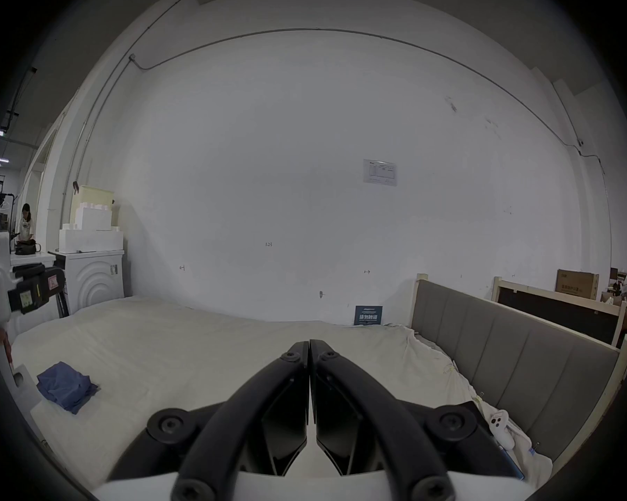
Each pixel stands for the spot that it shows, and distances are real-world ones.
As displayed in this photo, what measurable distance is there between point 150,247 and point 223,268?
28.23 inches

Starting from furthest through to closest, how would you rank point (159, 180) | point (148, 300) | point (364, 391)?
point (159, 180), point (148, 300), point (364, 391)

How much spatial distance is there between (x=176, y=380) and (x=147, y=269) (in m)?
1.201

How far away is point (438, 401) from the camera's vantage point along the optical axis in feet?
1.338

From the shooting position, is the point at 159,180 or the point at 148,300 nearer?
the point at 148,300

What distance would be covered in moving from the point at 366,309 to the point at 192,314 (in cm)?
109.1

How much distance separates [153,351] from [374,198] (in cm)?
140.3

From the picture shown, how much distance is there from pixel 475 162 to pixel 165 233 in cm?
247.1

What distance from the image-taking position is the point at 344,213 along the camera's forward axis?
3.856 ft

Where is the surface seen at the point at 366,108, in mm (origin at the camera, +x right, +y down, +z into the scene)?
(379, -1017, 1154)

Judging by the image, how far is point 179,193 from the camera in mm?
1194

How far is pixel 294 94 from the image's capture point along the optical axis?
45.57 inches

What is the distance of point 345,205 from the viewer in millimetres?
1175

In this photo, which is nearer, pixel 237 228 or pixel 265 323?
pixel 265 323

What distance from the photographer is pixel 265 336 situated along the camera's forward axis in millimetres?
891

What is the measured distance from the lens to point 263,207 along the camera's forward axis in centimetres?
118.3

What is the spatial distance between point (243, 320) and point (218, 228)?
60.5 cm

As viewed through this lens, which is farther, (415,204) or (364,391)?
(415,204)

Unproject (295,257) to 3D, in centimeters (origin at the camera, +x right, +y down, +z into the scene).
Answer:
(-11.0, 3.9, 118.4)

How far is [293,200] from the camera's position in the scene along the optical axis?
1.179 metres

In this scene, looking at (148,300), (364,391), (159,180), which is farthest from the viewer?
(159,180)

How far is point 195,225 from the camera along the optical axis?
1.195m

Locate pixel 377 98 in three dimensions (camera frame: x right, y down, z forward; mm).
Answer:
(474, -1144, 1149)
